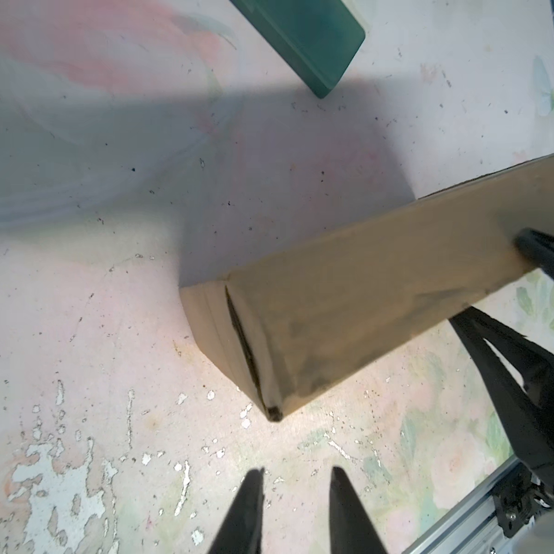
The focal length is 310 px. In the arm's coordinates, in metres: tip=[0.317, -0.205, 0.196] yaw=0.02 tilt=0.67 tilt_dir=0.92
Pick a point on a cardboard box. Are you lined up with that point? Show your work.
Cardboard box: at (303, 314)
Spot straight below the gripper: (192, 377)
Offset right in the image ≈ 0.005 m
Offset up in the image ≈ 0.047 m
Image right, in the arm's axes = (cos(yaw), sin(yaw)) = (cos(0.02), sin(0.02)) = (1.000, 0.020)
Image up, in the arm's axes = (-sin(yaw), cos(yaw)) = (-0.020, 1.000)
Move = offset right * image right + offset up * image up = 0.005 * (1.000, 0.020) + 0.047 * (-0.020, 1.000) = (0.004, 0.047) m
New position = tip + move = (0.317, -0.205) + (0.004, 0.047) = (0.321, -0.158) m
Distance to move = sqrt(0.004^2 + 0.047^2) = 0.047 m
Lined up (within 0.02 m)? 0.047 >= 0.02, so no
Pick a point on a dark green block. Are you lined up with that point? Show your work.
Dark green block: at (312, 31)
Spot straight below the gripper: (192, 377)
Offset right in the image ≈ 0.097 m
Offset up in the image ≈ 0.289 m
Image right, in the arm's axes = (cos(yaw), sin(yaw)) = (cos(0.02), sin(0.02)) = (1.000, 0.020)
Image up, in the arm's axes = (-sin(yaw), cos(yaw)) = (-0.020, 1.000)
Move = offset right * image right + offset up * image up = 0.097 * (1.000, 0.020) + 0.289 * (-0.020, 1.000) = (0.091, 0.291) m
New position = tip + move = (0.317, -0.205) + (0.091, 0.291) = (0.408, 0.086) m
Distance to move = sqrt(0.091^2 + 0.291^2) = 0.305 m
Lined up (within 0.02 m)? 0.305 >= 0.02, so no
